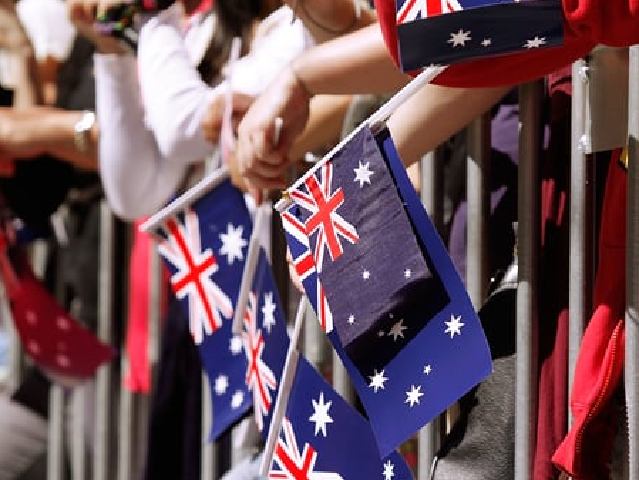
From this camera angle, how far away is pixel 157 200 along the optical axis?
8.12m

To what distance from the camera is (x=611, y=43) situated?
5019mm

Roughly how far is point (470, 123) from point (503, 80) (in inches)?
25.8

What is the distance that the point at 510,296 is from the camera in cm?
599

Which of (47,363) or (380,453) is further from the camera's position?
(47,363)

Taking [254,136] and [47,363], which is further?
[47,363]

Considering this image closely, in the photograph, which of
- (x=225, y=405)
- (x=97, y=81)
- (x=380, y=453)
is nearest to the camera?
(x=380, y=453)

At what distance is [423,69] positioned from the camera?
5.39 m

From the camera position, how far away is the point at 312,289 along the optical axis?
584cm

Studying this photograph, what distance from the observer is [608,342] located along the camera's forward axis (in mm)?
5332

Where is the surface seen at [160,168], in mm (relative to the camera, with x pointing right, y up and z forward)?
(-340, 152, 8112)

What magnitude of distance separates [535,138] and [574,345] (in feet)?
1.37

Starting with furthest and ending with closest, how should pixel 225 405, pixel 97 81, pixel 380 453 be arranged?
pixel 97 81, pixel 225 405, pixel 380 453

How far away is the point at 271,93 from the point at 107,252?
8.46 feet

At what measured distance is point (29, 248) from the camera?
32.4 ft

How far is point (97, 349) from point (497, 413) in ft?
9.88

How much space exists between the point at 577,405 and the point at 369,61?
853mm

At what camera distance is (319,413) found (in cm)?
605

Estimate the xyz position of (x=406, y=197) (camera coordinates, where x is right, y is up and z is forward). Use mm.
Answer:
(126, 62, 5530)

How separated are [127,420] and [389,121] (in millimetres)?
2641

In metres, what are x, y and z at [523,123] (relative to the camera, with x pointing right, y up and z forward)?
(0.31, 0.18, 5.87)

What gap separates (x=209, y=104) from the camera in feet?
24.5

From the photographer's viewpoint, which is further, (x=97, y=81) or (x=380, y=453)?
(x=97, y=81)
